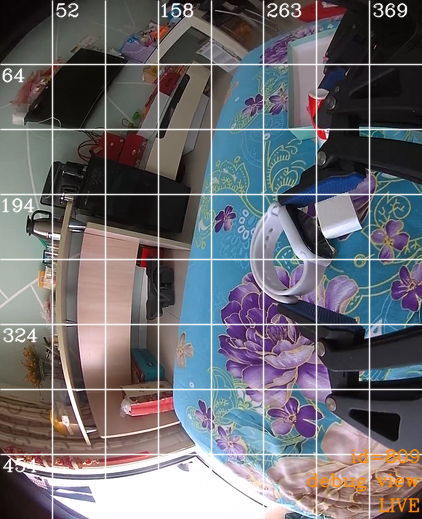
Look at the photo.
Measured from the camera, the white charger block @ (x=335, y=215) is 179 mm away.
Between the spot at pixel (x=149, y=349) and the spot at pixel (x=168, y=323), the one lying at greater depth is the spot at pixel (x=149, y=349).
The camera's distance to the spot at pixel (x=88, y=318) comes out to 1022 mm.
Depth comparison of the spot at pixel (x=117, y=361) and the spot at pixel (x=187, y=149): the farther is the spot at pixel (x=187, y=149).
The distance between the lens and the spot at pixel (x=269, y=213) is 119 mm.
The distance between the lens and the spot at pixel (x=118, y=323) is 1173 mm.
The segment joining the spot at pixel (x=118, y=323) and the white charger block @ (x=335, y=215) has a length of 1418 mm.
